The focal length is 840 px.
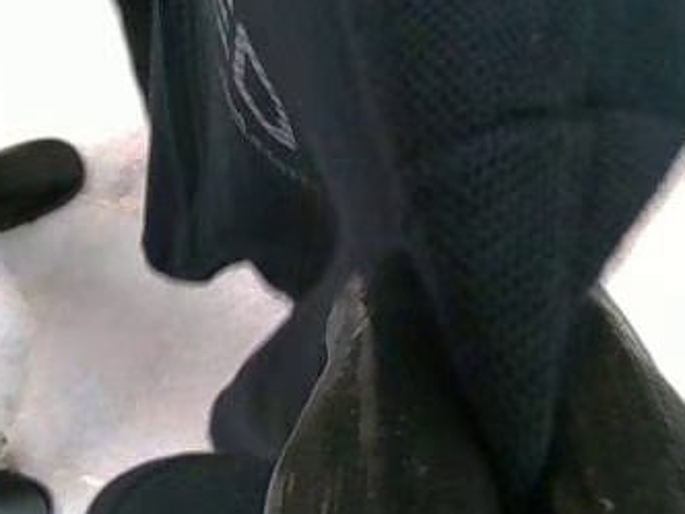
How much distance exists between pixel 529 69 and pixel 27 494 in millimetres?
699

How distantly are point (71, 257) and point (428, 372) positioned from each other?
0.716 metres

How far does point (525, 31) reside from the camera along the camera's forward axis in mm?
61

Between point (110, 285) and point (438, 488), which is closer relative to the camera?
point (438, 488)

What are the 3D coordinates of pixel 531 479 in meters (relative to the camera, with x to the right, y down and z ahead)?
(0.014, 0.016, 0.060)

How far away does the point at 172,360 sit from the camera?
0.732 metres

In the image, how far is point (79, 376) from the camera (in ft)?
2.338

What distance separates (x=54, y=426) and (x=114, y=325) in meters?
0.099

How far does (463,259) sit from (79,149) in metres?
0.745

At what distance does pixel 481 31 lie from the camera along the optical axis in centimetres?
6.2

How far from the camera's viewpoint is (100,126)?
765mm

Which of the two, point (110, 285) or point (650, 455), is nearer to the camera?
point (650, 455)

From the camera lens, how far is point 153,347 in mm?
731

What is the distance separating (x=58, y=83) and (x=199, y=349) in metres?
0.279

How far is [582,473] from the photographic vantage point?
5.8 centimetres

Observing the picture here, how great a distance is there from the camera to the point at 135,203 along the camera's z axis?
75.5 centimetres

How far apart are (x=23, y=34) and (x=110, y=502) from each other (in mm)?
667

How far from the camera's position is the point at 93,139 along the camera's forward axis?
76.1cm

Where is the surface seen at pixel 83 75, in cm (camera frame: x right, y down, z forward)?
(-24.2, -16.9, 77.3)

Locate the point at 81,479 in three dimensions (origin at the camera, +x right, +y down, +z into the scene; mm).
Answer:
(-223, 190, 697)
